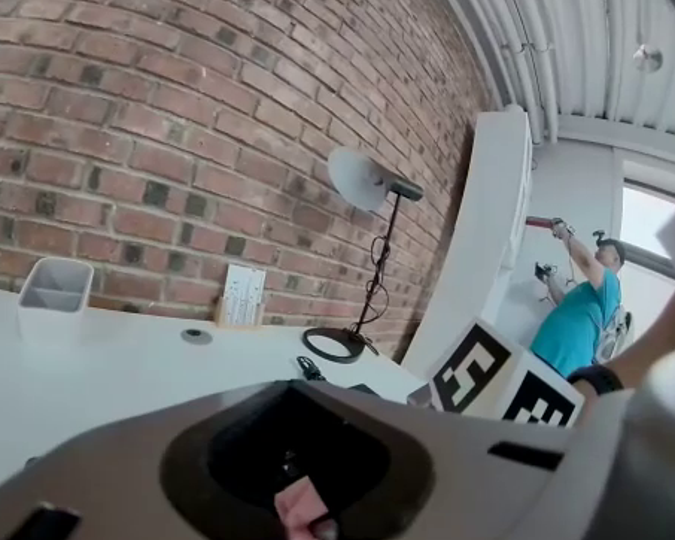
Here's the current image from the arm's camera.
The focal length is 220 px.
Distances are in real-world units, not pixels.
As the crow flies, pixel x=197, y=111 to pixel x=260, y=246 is 31.1 centimeters.
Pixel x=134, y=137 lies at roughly 25.1 centimeters from the camera.
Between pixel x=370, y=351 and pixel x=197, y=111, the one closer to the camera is pixel x=197, y=111.
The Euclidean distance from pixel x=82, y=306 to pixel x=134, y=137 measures 29.3 centimeters.
